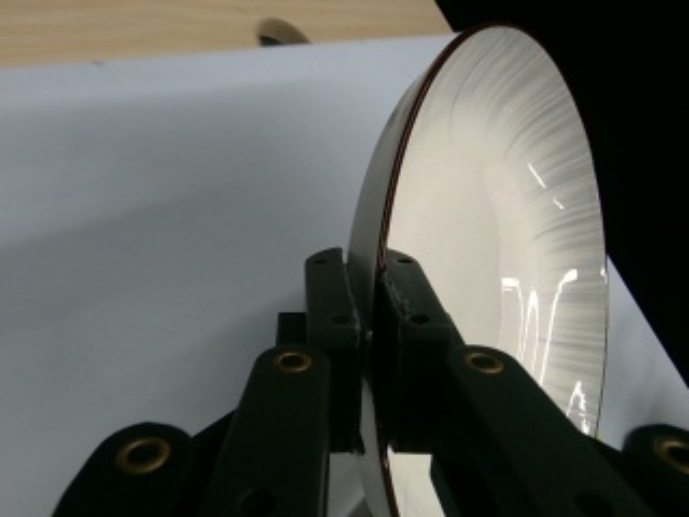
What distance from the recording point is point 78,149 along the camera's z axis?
7.26 inches

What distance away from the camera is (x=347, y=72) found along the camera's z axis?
1.098 ft

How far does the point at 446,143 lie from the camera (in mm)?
173

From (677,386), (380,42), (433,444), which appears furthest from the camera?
(677,386)

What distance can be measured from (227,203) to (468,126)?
116mm

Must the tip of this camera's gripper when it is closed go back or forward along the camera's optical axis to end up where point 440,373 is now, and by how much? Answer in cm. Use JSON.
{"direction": "back", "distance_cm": 3.7}

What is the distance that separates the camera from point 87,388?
6.18 inches

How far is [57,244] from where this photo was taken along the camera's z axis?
0.166 metres

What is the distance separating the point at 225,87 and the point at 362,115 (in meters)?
0.106

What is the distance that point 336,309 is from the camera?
0.279 ft

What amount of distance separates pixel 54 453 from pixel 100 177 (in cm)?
10.5

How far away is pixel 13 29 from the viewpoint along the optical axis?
20.5cm

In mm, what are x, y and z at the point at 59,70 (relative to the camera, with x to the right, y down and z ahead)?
(-122, -81, 190)

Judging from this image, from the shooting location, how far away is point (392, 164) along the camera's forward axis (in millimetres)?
109

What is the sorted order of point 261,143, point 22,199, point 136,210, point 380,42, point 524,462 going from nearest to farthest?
point 524,462
point 22,199
point 136,210
point 261,143
point 380,42

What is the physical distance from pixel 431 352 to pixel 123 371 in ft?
0.435

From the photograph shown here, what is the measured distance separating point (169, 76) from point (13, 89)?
0.075 meters

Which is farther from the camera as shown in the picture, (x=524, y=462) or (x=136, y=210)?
(x=136, y=210)

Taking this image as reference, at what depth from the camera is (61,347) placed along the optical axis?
156 millimetres

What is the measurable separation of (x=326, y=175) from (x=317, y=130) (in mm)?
32

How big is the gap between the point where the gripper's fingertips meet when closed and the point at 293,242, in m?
0.135

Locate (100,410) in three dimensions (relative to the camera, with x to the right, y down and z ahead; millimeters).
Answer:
(-86, 53, 158)

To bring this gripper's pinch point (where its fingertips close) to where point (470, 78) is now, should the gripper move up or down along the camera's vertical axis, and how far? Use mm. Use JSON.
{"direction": "up", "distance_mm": 70}

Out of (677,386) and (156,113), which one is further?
(677,386)

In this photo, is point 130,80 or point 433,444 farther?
point 130,80

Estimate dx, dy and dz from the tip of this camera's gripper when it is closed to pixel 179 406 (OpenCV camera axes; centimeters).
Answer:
(-6.7, 5.0, 6.2)

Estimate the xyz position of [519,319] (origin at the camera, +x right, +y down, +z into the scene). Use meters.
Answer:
(0.081, 0.029, 0.223)
